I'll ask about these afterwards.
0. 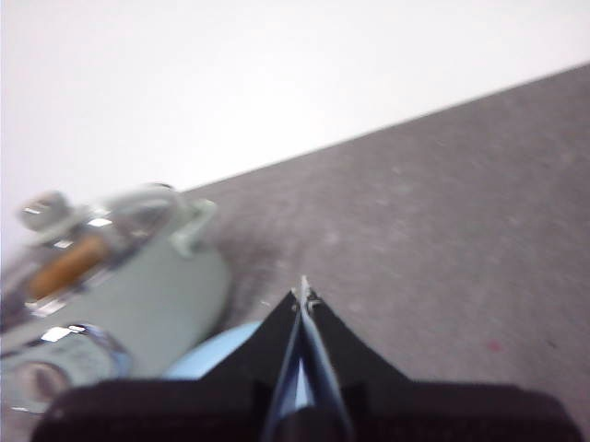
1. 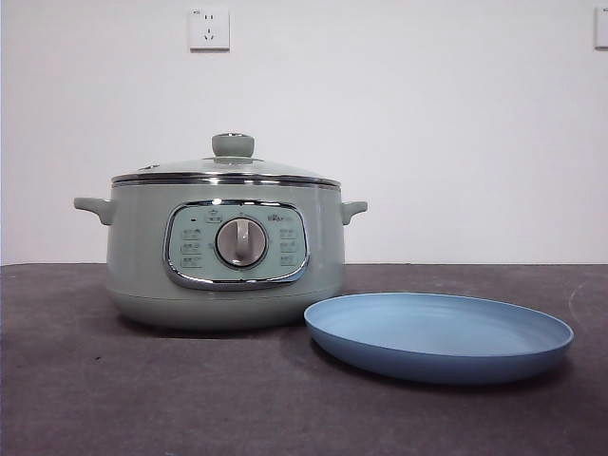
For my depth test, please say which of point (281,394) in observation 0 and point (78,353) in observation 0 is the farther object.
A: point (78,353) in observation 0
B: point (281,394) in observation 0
A
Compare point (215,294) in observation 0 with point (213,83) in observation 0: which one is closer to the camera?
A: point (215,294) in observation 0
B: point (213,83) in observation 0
A
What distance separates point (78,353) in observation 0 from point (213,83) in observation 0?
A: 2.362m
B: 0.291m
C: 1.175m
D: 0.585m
D
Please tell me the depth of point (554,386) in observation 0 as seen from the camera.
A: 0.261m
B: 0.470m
A
